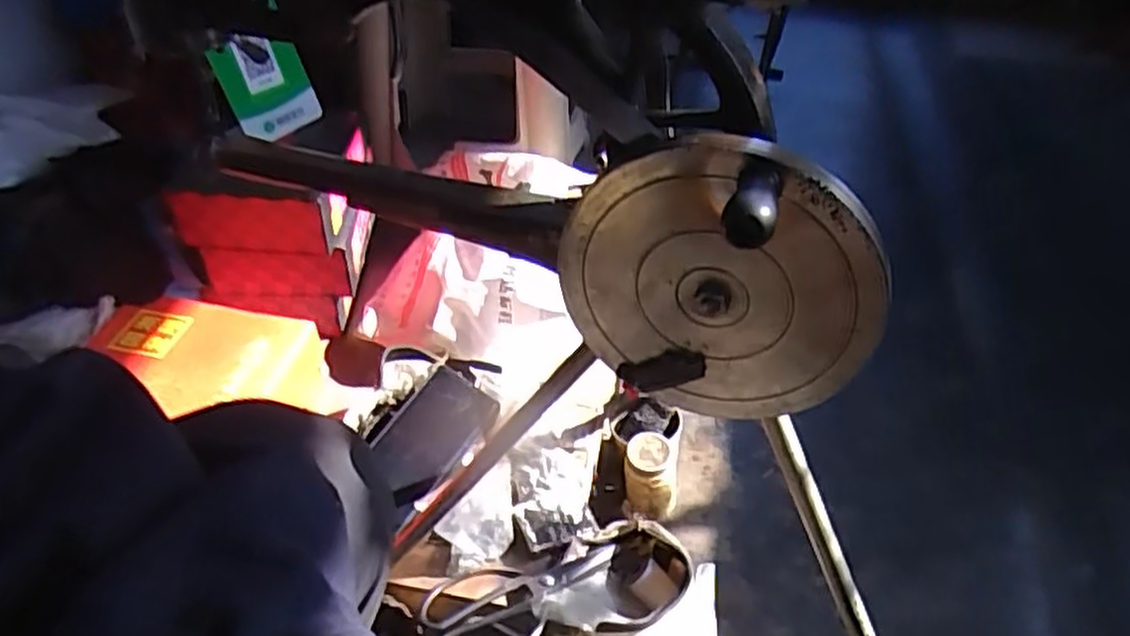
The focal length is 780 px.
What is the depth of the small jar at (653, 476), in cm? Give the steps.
Edge pixels: (650, 432), (650, 519)
Physical span ~ 8.9 cm
Span in pixels = 519 - 432 = 87 px
Distance = focal length * physical span / span in pixels = 780 * 8.9 / 87 = 79.8 cm
